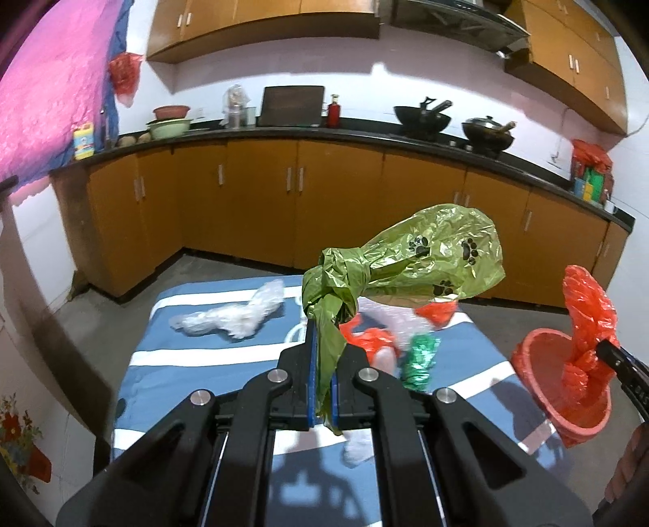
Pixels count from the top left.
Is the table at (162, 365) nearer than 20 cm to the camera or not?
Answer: No
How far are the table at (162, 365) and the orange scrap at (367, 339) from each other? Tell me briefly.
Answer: About 27.7 cm.
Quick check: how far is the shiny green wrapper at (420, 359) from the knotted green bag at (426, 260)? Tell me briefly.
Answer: approx 20.3 cm
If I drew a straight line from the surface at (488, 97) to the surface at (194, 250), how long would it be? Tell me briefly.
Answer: It comes to 221.8 cm.
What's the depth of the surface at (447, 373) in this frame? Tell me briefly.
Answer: Estimated at 29.7 cm.
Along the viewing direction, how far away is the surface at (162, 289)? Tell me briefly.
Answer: The camera is 117.5 cm from the surface at (162, 289).
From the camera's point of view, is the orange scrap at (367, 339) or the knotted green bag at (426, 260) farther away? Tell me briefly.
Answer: The orange scrap is deeper.
